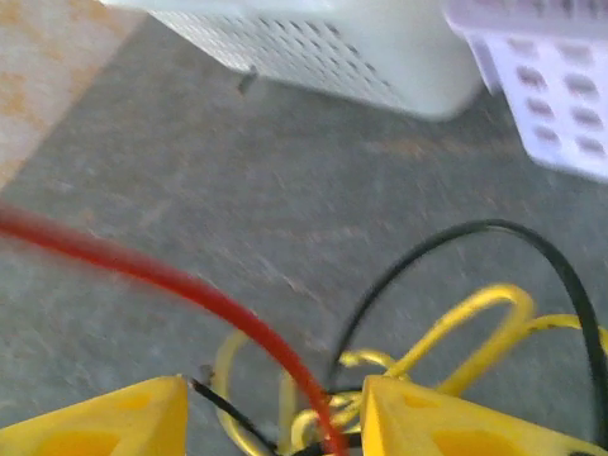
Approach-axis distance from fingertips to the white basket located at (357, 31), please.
Approx. 11.3 cm
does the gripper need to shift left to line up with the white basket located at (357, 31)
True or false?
False
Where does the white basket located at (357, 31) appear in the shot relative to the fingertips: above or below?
Above
